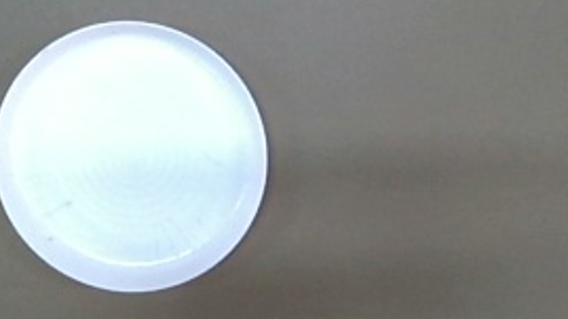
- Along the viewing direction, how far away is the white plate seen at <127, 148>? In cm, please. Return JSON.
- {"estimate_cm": 55.4}
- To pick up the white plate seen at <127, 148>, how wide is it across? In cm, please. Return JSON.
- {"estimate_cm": 18.2}
